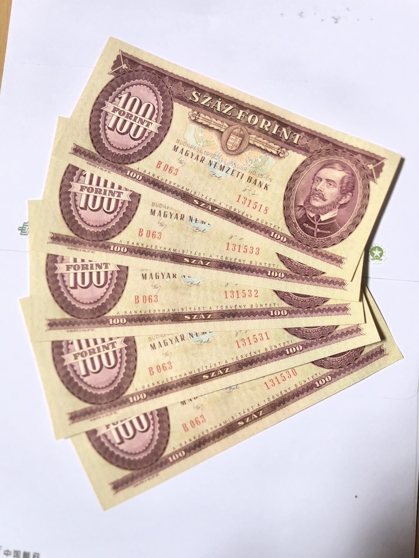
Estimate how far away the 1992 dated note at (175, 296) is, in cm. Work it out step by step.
Edge pixels: (29, 302), (361, 302)
Real span: about 17.5 cm
Span in the image = 361 - 29 = 332 px
Focal length: about 440 px
Depth = focal length * real span / span in the image = 440 * 17.5 / 332 = 23.2 cm
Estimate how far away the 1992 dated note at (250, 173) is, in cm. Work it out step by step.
Edge pixels: (81, 93), (376, 221)
Real span: about 17.5 cm
Span in the image = sqrt((376 - 81)^2 + (221 - 93)^2) = 322 px
Depth = focal length * real span / span in the image = 440 * 17.5 / 322 = 23.9 cm
